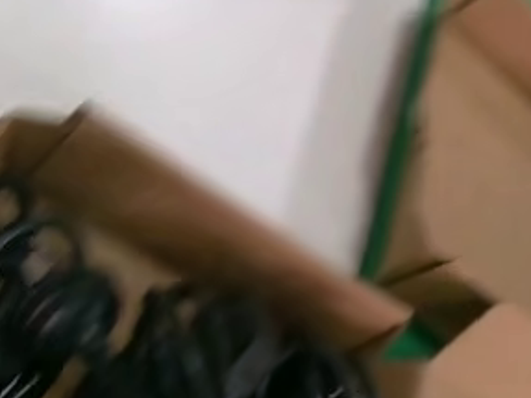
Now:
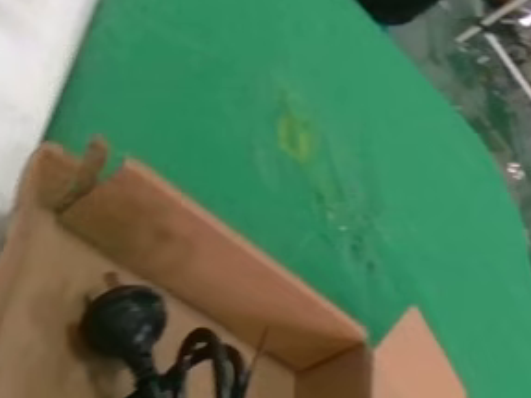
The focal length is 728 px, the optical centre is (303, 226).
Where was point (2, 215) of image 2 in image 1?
[419, 16]
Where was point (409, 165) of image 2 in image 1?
out of view
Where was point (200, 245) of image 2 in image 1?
out of view
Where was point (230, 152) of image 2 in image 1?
out of view
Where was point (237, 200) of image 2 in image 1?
out of view
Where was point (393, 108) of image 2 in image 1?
out of view
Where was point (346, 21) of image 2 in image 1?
out of view
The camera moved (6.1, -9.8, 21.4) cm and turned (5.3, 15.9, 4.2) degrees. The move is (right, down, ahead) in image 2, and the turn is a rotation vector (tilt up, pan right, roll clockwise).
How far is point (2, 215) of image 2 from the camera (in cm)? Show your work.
In image 1: (419, 16)
Lens distortion: small
Corrected for the turn = (419, 16) rotated by (-5.3, -15.9, -4.2) degrees = (202, 88)
Parallax in x = 202 − 2 = 200 px
Pixels from centre = 202 − 303 = -101 px
Depth = (focal length × move right − pixels from centre × move ahead) / parallax = (728 × 6.1 − (-101) × 21.4) / 200 = (4440.8 − (-2161.4)) / 200 = 6602.2 / 200 = 33.0 cm
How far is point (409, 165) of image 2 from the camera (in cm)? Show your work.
In image 1: out of view, so can't triangulate
Depth by eye ≈ 71.1 cm
